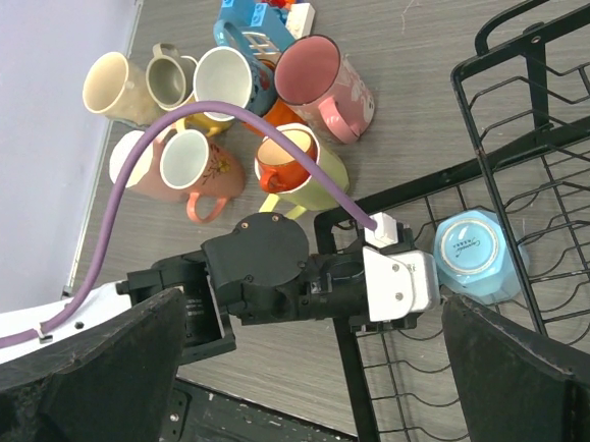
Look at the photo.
Query: Suppose the image is mirrored across its horizontal midline. Is the cup then left or right of centre?
Result: left
Query: Which edge of the image, left or right, should be trimmed inward to remove the cup while keeping the pink mug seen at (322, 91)?
Result: left
Query: Reading the picture as a north-up map, is the cup further south than the pink mug?
Result: yes
Query: Suppose the photo is turned upside down. Does the pink mug end up nearer the bottom than the cup?
Result: yes
